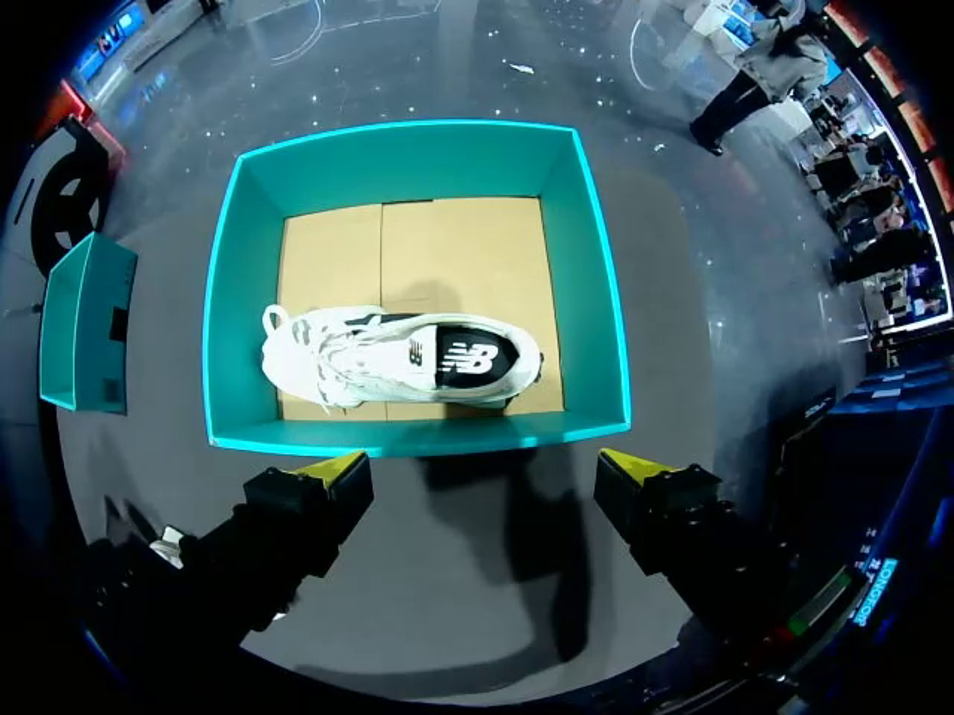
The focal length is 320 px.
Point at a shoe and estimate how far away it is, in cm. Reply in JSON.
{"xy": [336, 356], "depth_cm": 26.2}
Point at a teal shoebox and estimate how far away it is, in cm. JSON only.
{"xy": [455, 157], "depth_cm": 30.1}
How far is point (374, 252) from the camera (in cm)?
36.3
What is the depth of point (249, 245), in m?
0.271
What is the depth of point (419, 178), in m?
0.331
